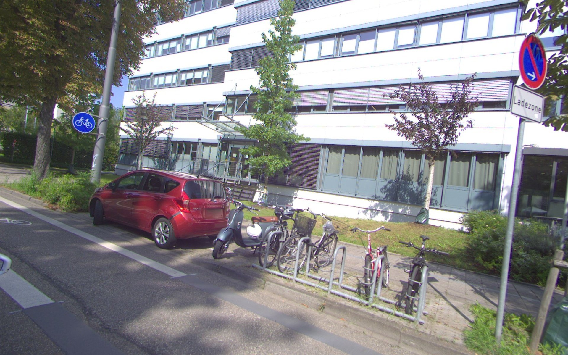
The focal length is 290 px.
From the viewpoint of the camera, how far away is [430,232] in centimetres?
986

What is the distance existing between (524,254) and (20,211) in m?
12.5

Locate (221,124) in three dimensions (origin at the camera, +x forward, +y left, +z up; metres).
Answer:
(20.85, 4.57, 4.19)

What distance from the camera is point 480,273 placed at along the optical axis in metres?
7.10

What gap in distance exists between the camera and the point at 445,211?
13163 millimetres

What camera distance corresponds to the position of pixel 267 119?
1439 cm

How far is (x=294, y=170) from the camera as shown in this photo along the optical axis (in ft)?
57.2

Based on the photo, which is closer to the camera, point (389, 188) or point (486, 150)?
point (486, 150)

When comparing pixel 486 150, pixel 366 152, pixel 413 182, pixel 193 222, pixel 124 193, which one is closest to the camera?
pixel 193 222

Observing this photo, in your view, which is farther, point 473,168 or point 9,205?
point 473,168

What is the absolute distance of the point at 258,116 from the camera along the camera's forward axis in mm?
14331

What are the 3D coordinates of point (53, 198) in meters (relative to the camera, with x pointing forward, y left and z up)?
(8.87, 7.03, -0.39)

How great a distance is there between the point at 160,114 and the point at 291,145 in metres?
16.2

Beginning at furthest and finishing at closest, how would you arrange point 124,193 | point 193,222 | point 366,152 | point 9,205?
point 366,152 → point 9,205 → point 124,193 → point 193,222

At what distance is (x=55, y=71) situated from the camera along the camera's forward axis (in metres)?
10.6

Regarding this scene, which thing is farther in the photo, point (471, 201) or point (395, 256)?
point (471, 201)

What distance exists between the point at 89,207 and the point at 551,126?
30.8 ft

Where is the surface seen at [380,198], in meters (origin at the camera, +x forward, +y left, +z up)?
(14.81, -4.82, -0.66)

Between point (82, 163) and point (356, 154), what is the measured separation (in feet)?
104

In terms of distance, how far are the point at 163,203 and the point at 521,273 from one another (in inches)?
327

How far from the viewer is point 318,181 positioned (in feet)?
54.5

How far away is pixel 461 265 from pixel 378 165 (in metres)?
8.22

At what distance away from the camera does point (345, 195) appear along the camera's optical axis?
15.6 meters
